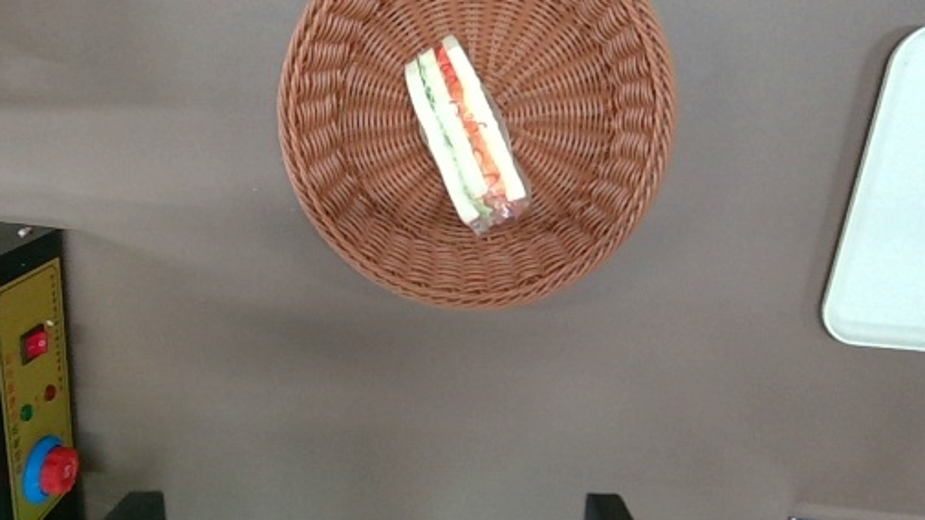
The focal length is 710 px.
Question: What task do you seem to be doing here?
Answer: Probably handling a wrapped sandwich

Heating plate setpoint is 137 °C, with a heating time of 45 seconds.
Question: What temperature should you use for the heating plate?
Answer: 137 °C

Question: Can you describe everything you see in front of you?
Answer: A wrapped sandwich with red and green filling lies in a round woven basket on a grey surface. Part of a pale tray with rounded corners shows on the right, and on the left is part of a machine with a yellow panel, a red switch and a red and blue knob. Two dark tips, probably of the gripper, show at the bottom edge.

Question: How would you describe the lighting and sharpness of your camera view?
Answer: The view is evenly lit with soft shadows, and slightly soft but clear enough to make things out.

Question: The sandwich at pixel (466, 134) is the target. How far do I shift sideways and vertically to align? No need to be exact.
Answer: right 1 inch and up 4 inches

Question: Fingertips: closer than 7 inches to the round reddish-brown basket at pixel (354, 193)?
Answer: no

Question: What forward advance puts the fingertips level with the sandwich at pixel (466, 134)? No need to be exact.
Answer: approximately 14 inches

